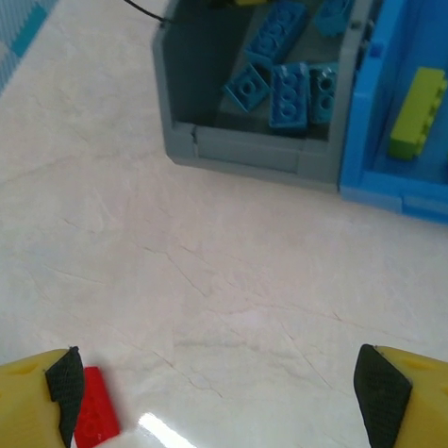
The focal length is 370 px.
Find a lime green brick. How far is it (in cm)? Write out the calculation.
Position in the image: (429, 84)
Endpoints: (400, 157), (435, 69)
Span in the image = √((435 − 400)² + (157 − 69)²) = 95 px
Actual span ≈ 7.0 cm
Distance = focal length × actual span / span in the image = 370 × 7.0 / 95 = 27.3 cm
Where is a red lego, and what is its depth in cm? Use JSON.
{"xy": [98, 424], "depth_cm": 31.0}
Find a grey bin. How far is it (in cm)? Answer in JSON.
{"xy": [199, 49], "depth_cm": 32.0}
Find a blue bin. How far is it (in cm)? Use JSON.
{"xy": [385, 178], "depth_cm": 24.9}
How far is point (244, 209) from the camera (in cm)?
34.1
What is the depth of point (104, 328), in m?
0.358
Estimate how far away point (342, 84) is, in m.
0.226
